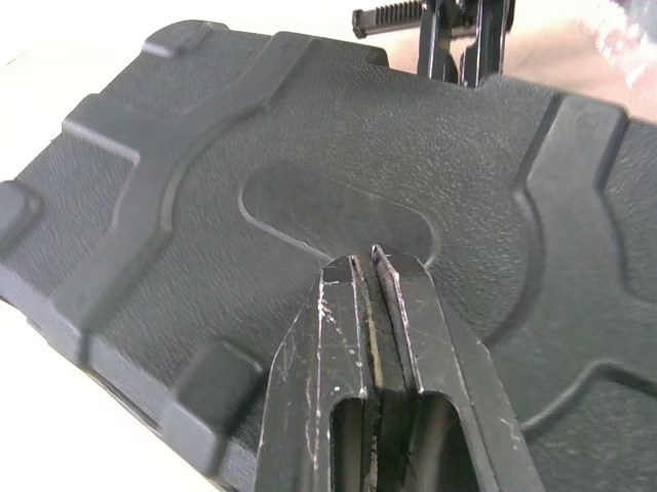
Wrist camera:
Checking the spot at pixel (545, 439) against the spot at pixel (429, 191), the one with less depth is the spot at pixel (545, 439).
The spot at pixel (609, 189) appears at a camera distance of 0.11 metres.
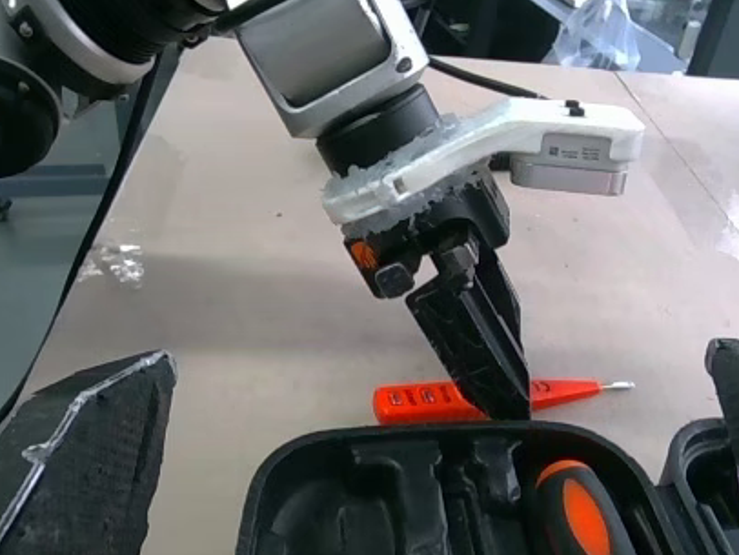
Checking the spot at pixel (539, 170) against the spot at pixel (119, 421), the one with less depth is the spot at pixel (119, 421).
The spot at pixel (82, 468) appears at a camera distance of 0.07 metres.
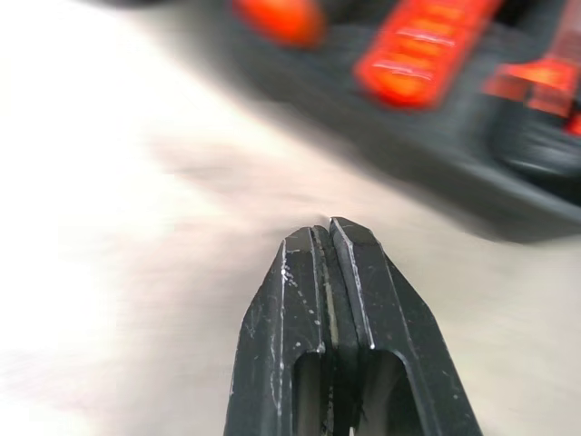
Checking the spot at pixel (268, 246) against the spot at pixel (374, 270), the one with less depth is the spot at pixel (374, 270).
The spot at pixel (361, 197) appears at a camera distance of 0.11 metres.
